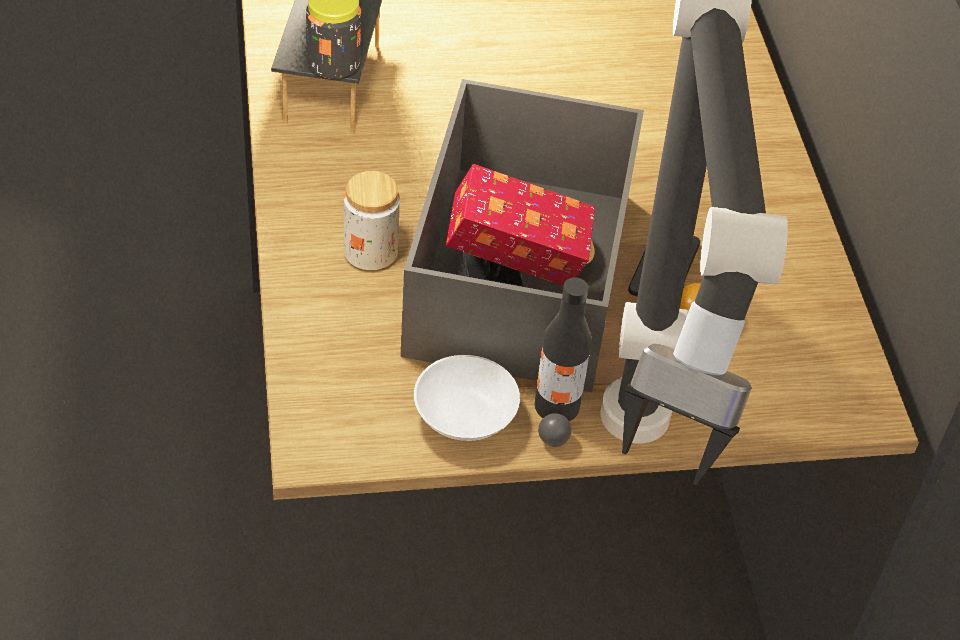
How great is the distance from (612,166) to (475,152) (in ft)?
0.66

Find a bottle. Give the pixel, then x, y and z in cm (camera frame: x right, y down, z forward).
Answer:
(565, 355), at (10.6, 4.4, 202.8)

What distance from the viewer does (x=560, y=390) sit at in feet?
6.82

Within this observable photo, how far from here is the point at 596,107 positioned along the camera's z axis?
90.31 inches

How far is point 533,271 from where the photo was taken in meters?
2.12

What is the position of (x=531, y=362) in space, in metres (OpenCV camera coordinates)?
(0.067, 0.056, 2.147)

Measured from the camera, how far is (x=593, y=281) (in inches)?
90.47

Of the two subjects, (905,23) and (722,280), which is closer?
(722,280)

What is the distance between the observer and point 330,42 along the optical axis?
2.30 m

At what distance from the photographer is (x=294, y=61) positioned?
2.38 metres

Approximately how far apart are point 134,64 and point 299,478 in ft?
6.82

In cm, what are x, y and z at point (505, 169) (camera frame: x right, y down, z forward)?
(3.8, -22.2, 241.3)

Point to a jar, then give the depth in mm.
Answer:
(333,37), 2297 mm

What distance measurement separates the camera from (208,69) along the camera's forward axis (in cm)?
387.8

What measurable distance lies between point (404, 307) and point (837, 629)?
94.7 cm

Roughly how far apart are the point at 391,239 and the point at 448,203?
0.14 m

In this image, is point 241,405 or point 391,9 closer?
point 391,9

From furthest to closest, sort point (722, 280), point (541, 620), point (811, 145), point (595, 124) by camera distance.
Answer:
point (541, 620) > point (811, 145) > point (595, 124) > point (722, 280)

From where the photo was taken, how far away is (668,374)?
1.66 metres
